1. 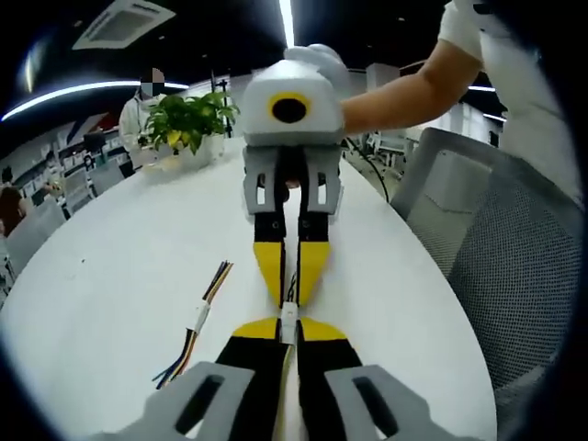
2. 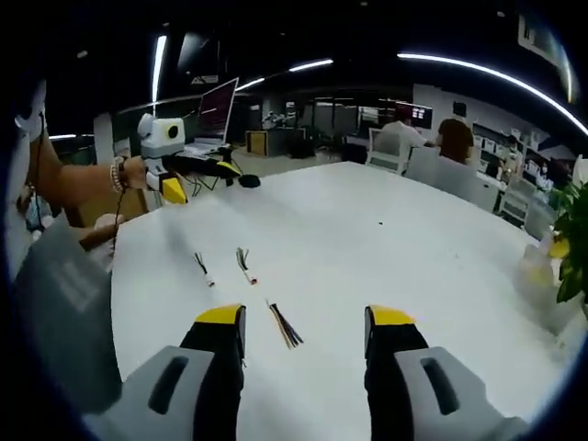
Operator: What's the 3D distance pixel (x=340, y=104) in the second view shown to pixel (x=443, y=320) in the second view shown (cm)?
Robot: Looks like 546.3cm.
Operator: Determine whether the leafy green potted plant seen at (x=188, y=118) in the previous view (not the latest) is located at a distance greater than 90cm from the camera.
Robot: No.
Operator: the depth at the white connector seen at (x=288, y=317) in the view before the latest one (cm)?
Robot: 12.4cm or so.
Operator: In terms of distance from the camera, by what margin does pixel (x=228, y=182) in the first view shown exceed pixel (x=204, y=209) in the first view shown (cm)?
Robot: By about 12.4cm.
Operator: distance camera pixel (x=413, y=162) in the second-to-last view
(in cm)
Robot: Looks like 29.4cm.
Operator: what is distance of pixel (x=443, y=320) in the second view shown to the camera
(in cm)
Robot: I'd say 20.8cm.
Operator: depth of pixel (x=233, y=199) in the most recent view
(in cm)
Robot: 57.2cm.
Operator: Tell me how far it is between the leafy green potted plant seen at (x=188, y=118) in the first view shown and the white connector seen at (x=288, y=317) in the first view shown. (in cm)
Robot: Best guess: 69.8cm.
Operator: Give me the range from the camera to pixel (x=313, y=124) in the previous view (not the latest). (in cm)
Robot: I'd estimate 12.6cm.
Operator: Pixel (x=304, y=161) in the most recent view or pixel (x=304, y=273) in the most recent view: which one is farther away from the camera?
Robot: Pixel (x=304, y=161) in the most recent view.
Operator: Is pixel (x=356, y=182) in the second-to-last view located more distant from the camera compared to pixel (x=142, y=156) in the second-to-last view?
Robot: No.
